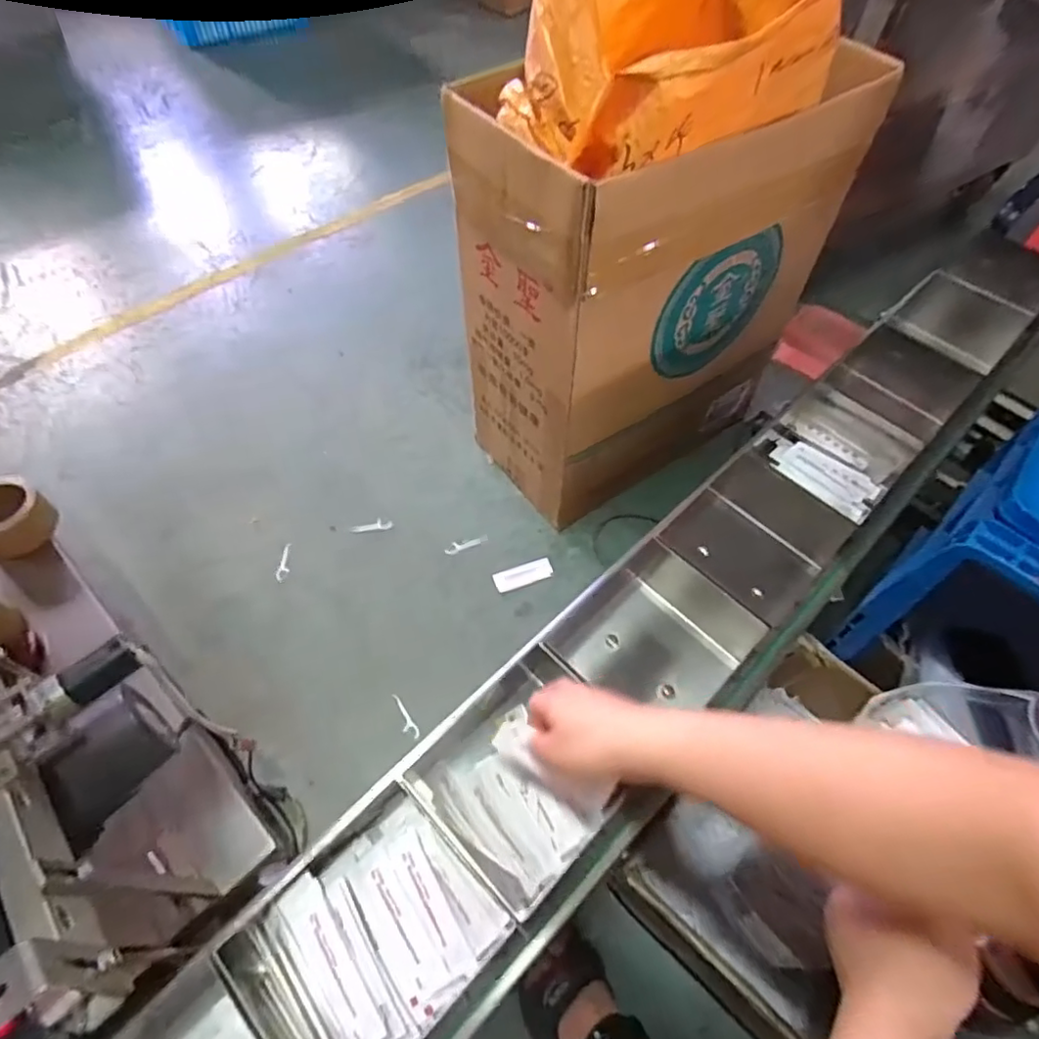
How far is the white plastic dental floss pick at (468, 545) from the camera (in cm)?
99.8
